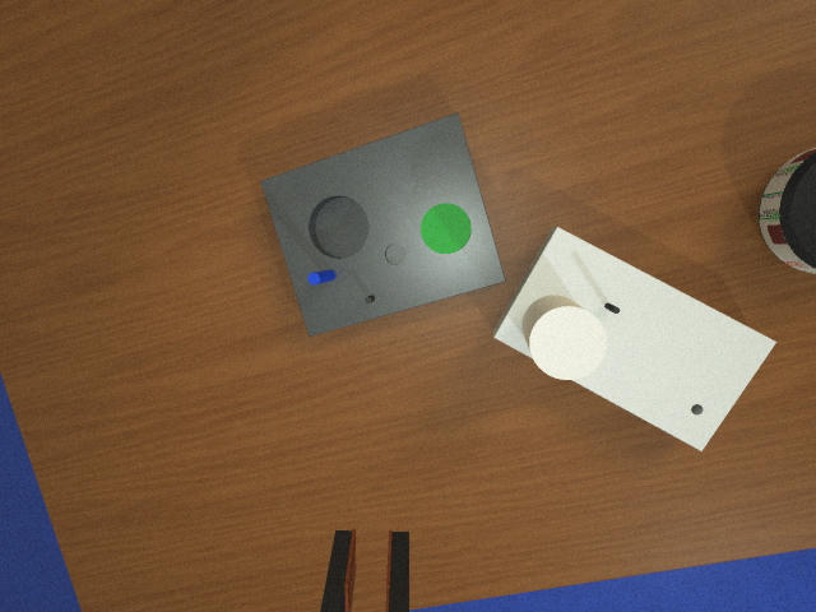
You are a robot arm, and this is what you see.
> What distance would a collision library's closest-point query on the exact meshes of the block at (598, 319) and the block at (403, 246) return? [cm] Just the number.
1.1
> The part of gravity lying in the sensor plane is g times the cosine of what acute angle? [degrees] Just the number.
79
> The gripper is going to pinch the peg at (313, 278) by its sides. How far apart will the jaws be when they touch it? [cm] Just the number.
0.8
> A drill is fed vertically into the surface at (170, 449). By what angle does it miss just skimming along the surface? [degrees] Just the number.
90
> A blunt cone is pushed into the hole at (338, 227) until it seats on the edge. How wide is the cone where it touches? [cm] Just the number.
4.6
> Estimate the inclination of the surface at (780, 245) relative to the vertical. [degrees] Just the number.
0
